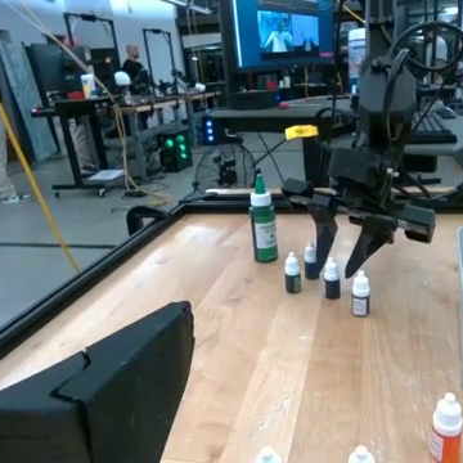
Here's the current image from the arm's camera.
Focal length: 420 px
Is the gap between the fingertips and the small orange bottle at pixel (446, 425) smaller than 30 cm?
yes
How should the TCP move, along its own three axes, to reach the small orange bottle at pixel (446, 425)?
right by 8.7 cm; down by 14.5 cm; forward by 10.8 cm
